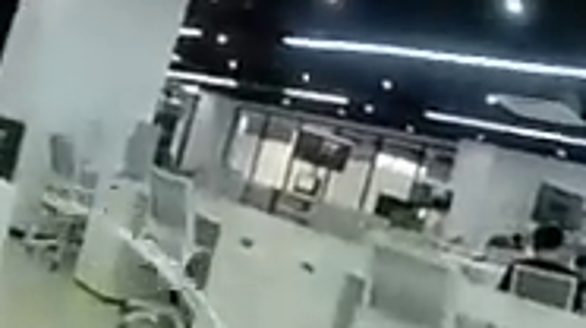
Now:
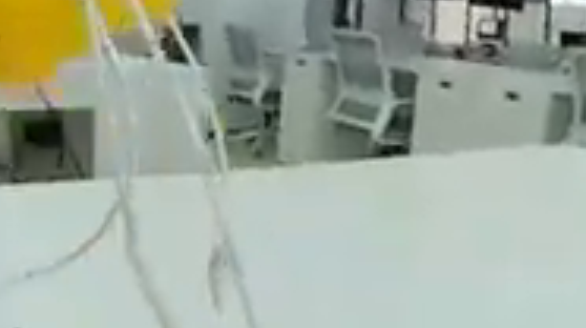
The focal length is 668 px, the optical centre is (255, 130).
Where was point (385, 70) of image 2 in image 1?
[191, 215]
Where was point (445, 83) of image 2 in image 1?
[247, 241]
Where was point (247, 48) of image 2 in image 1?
[66, 160]
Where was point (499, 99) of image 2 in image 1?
[295, 267]
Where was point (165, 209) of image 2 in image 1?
out of view
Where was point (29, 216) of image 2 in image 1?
out of view
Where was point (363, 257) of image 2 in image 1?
out of view
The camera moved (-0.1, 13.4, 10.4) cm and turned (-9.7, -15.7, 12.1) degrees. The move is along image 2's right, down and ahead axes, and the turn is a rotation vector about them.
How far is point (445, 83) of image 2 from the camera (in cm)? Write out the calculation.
Same point in image 1: (247, 241)
Lens distortion: too large to triangulate
Depth by eye ≈ 294.0 cm
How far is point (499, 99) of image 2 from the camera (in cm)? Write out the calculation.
Same point in image 1: (295, 267)
Lens distortion: too large to triangulate
Depth by eye ≈ 265.8 cm
